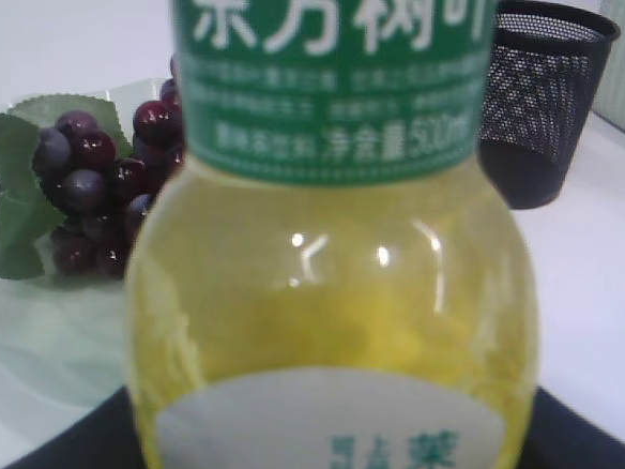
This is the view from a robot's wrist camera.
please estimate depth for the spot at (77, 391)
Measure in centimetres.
It's roughly 20.8cm from the lens.
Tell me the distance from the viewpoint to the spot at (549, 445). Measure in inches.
The spot at (549, 445) sits about 2.9in away.
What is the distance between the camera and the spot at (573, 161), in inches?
It's roughly 14.6in from the lens.
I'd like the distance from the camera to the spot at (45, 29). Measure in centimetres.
Looks like 54.0cm.
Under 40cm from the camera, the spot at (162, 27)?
Nope.
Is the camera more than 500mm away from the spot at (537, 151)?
Nope.
